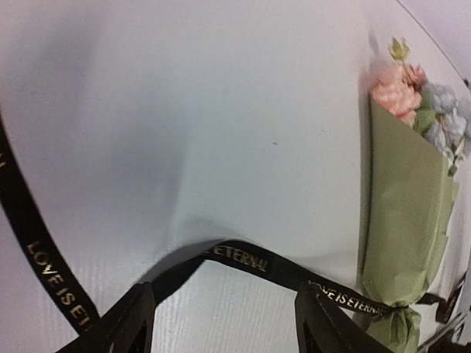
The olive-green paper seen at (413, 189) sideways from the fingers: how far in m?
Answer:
0.193 meters right or so.
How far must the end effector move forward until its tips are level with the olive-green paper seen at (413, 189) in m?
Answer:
0.133 meters ahead.
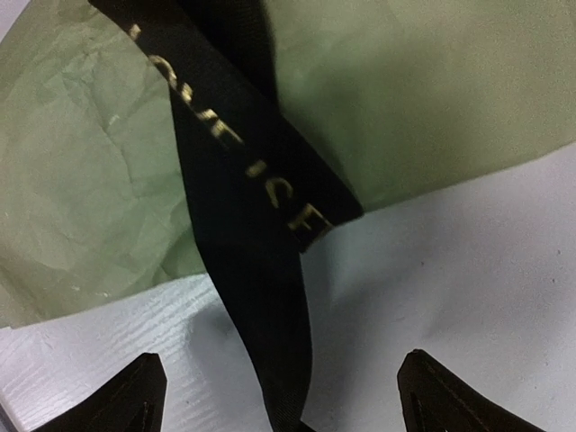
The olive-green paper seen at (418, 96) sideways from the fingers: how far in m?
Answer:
0.032 meters right or so.
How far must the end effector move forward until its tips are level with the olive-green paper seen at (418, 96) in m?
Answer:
0.013 meters ahead.
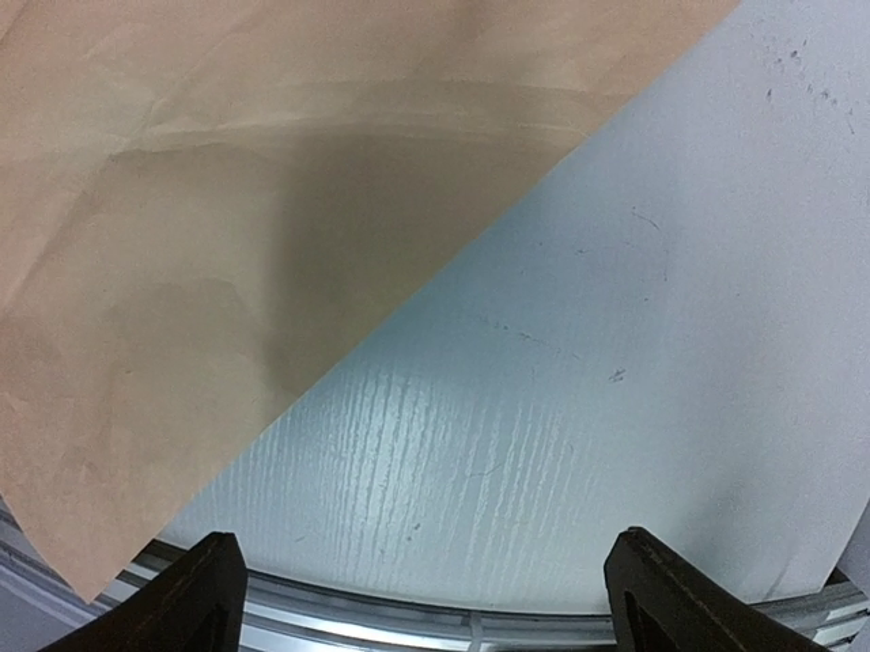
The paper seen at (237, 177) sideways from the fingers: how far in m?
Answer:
0.074 meters left or so.
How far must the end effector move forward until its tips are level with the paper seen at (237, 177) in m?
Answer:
0.112 meters ahead.
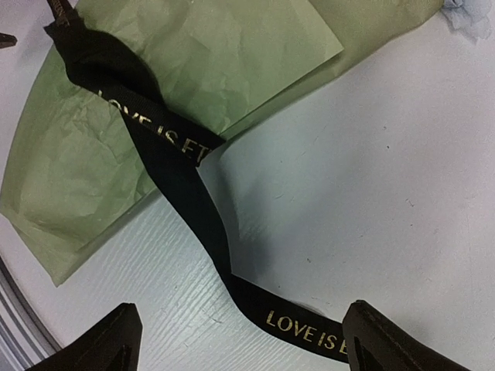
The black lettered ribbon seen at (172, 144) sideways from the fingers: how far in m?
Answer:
0.038 meters left or so.
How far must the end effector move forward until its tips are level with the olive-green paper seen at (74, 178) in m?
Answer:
0.069 meters ahead.
